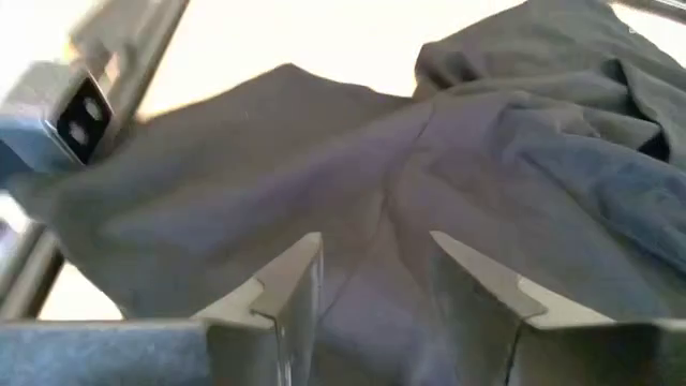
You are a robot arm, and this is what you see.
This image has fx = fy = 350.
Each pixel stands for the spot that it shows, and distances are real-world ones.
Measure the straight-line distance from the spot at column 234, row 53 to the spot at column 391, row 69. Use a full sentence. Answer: As the crow flies, the spot at column 234, row 53 to the spot at column 391, row 69 is 5.5 inches.
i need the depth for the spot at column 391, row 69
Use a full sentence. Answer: In camera coordinates, the spot at column 391, row 69 has a depth of 12.7 inches.
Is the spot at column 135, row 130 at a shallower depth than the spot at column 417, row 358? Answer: No.
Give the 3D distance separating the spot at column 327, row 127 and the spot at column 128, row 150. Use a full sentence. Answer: In the real scene, the spot at column 327, row 127 and the spot at column 128, row 150 are separated by 5.2 inches, point to point.
